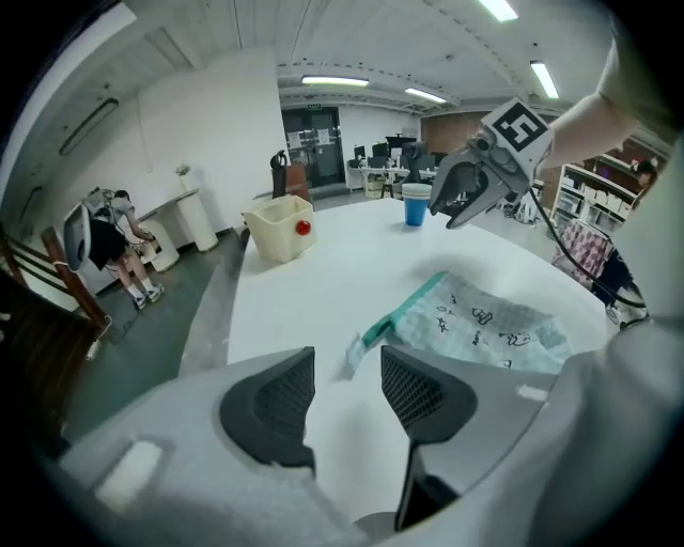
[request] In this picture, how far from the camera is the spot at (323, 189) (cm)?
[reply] 456
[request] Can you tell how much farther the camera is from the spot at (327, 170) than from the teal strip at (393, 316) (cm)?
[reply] 425
